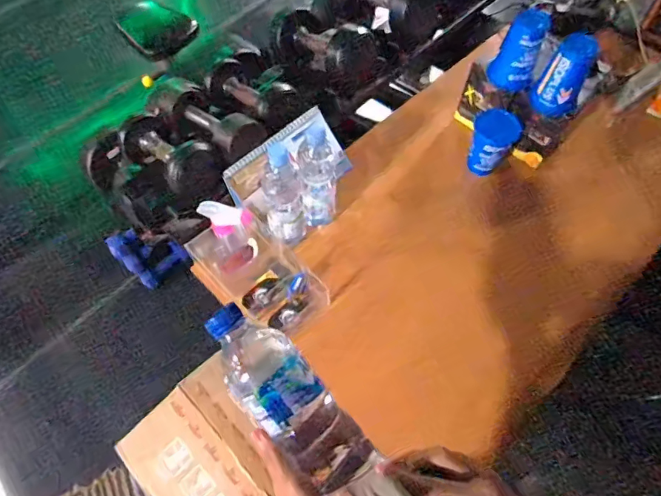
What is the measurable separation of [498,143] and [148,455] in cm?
84.9

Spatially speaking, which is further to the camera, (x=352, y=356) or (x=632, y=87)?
(x=632, y=87)

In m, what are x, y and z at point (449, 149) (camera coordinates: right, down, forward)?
(0.282, -0.233, 1.102)

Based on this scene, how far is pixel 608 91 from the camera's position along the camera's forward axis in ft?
3.96

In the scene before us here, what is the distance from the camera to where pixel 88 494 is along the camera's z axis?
1.46 metres

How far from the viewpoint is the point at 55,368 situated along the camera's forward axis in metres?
1.58

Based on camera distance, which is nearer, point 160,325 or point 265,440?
point 265,440

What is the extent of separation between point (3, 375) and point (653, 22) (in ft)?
7.45

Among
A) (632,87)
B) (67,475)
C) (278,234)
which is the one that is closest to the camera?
(278,234)

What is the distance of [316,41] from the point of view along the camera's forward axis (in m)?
1.10

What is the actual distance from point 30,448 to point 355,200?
1.39 meters

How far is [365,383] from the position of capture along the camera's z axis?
0.90 m

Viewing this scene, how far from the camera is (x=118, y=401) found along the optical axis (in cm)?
157.6

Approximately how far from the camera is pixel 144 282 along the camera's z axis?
1.70m

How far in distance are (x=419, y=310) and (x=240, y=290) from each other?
1.176ft

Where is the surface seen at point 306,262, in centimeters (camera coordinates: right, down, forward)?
(-4.7, 2.9, 92.0)

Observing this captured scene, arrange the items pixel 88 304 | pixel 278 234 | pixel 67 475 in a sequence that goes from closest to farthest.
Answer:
pixel 278 234 → pixel 67 475 → pixel 88 304

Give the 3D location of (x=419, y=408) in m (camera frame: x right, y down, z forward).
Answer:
(0.170, 0.308, 0.893)

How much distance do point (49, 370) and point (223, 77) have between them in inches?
47.26

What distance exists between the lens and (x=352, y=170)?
976mm

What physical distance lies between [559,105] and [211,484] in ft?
2.93

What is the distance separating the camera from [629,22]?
1.30 meters

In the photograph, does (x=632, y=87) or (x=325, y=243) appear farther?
(x=632, y=87)
